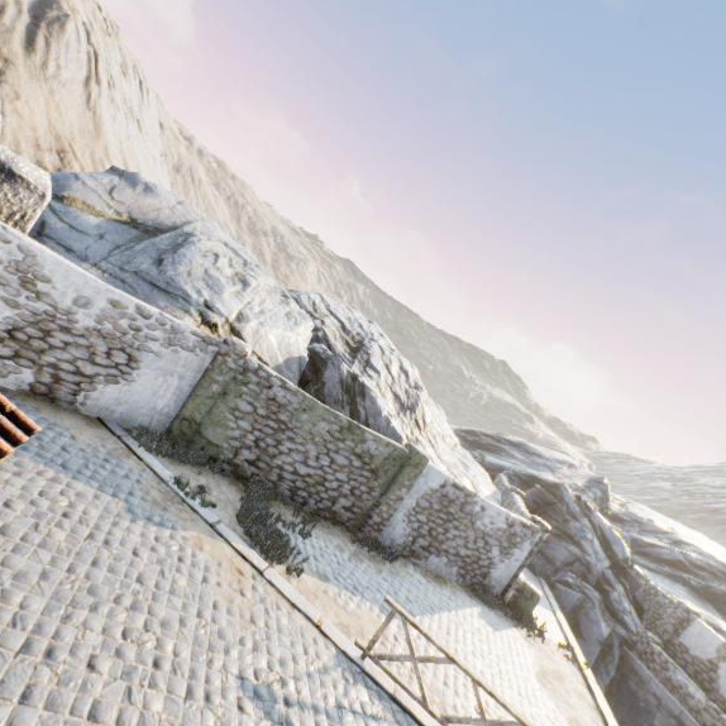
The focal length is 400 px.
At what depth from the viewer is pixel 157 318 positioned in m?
9.38

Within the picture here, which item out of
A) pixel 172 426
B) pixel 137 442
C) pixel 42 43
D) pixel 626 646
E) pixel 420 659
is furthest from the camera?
pixel 42 43

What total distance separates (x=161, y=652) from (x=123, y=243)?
34.1 ft

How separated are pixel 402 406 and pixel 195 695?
15.8 metres

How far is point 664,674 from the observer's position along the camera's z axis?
59.0 feet

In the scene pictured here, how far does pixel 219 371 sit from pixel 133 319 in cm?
232

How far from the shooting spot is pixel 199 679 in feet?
17.9

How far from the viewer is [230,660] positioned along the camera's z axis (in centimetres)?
602

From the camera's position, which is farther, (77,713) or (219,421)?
(219,421)

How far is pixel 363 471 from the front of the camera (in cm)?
1214

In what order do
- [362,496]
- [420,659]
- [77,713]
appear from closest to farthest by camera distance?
[77,713]
[420,659]
[362,496]

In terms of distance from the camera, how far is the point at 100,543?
6.42 metres

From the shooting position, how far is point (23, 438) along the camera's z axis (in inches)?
106

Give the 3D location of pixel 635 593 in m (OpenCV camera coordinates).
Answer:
(14.18, 12.00, 21.94)

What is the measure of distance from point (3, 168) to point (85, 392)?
5.05m

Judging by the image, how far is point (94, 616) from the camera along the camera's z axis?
5328mm

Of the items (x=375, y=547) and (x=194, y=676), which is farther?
(x=375, y=547)

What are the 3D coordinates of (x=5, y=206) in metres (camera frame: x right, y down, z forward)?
(-7.85, -3.44, 8.54)

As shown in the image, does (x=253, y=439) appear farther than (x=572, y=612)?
No

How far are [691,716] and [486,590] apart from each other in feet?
33.8

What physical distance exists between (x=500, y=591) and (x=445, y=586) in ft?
9.08

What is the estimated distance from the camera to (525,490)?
987 inches

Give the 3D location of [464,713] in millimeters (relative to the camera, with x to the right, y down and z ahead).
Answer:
(1986, 6878, 8218)
